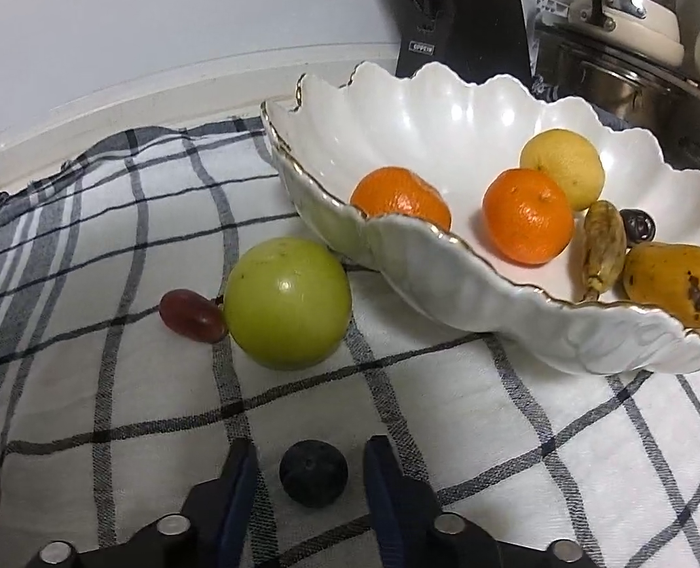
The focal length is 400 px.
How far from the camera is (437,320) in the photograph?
0.456ft

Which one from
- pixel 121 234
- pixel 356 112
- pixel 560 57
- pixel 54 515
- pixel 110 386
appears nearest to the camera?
pixel 54 515

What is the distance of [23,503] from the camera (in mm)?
97

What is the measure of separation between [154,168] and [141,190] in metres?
0.035

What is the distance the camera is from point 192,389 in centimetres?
14.3

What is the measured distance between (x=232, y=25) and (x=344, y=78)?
14.9 cm

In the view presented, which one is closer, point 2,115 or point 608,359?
point 608,359

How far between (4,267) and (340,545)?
0.913ft

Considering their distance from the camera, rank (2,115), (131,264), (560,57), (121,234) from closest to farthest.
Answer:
(131,264), (121,234), (2,115), (560,57)

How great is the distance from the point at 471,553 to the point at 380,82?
0.940 feet

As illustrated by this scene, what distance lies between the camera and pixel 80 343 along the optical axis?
0.158 metres

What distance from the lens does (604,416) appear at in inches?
5.39

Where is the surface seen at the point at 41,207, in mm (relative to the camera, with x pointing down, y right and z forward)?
(-78, -261, 271)

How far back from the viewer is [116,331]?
0.541 feet

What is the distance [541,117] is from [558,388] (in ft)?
0.772

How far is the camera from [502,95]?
0.289 metres

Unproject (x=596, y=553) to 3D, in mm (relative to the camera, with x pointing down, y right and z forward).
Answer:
(85, 88, 95)

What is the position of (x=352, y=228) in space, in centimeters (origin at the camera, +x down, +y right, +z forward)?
(-1.8, 0.1, 13.0)

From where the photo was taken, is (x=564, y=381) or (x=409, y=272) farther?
(x=564, y=381)

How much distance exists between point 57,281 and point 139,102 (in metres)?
0.268

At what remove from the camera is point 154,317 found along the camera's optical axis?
0.565 feet

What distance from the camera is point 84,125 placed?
347 mm

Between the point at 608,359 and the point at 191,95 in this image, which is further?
the point at 191,95
